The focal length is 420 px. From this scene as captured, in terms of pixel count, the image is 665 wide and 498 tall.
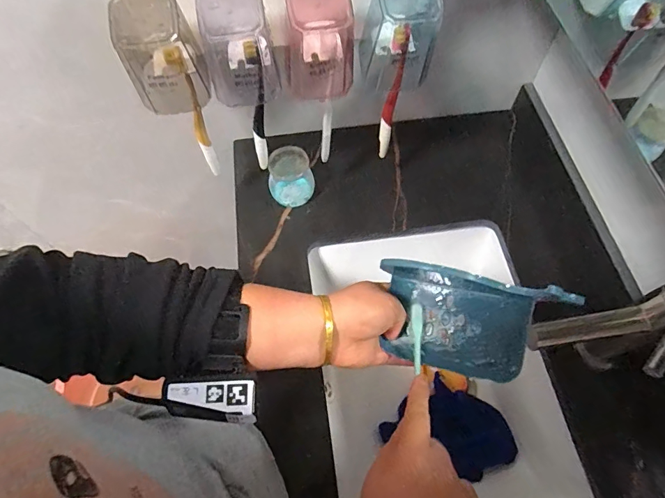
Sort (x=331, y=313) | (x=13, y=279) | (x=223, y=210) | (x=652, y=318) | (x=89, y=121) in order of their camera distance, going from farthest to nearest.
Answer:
1. (x=223, y=210)
2. (x=89, y=121)
3. (x=652, y=318)
4. (x=331, y=313)
5. (x=13, y=279)

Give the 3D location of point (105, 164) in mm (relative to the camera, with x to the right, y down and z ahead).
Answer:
(-361, -135, 672)

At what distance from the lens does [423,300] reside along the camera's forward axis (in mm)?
404

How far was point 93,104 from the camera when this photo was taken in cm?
58.9

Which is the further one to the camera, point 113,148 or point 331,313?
point 113,148

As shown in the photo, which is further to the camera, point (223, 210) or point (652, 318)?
point (223, 210)

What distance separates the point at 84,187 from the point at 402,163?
0.514 m

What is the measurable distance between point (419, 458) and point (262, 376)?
26.2 cm

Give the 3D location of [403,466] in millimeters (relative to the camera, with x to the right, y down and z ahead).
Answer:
(50, 153, 296)

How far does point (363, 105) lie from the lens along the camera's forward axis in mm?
623

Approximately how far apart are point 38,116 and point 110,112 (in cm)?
9.0

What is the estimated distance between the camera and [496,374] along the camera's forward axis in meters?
0.352

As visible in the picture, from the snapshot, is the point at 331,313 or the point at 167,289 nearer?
the point at 167,289

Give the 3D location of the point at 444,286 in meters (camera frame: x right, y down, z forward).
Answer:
(0.105, 0.035, 0.397)

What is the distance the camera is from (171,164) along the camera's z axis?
0.709 meters

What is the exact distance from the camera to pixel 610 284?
592 millimetres

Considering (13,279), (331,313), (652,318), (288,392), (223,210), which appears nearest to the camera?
(13,279)

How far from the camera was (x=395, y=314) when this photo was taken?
0.374 metres

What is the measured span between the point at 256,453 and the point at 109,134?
0.509 metres

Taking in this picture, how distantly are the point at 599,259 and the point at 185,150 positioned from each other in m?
0.652

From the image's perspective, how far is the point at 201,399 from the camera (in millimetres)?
306

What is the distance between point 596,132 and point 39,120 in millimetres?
787

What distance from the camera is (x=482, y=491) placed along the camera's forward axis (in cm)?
53.4
